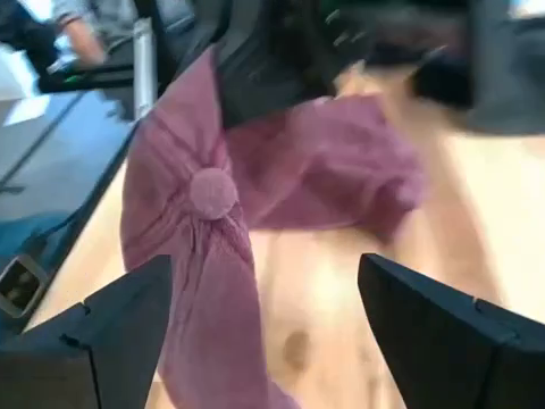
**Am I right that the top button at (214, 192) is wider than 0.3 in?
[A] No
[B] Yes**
[B] Yes

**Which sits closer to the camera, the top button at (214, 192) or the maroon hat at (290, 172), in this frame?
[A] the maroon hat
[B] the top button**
[B] the top button

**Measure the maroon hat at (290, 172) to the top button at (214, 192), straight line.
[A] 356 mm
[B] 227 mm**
[B] 227 mm

